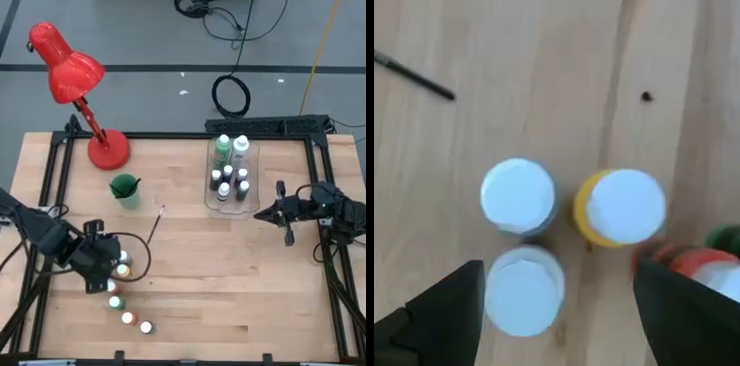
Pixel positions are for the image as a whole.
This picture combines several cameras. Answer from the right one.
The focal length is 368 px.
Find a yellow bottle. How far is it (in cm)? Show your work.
Pixel: (619, 208)
Endpoints: (616, 168), (621, 246)
Size in pixels = √((621 - 616)² + (246 - 168)²) = 78 px
Real size ≈ 2.8 cm
Depth = focal length · real size / size in pixels = 368 · 2.8 / 78 = 13.2 cm
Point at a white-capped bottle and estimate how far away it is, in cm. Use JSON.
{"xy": [525, 291], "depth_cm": 12.9}
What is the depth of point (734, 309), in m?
0.07
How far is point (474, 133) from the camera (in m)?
0.23
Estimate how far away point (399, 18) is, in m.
0.23
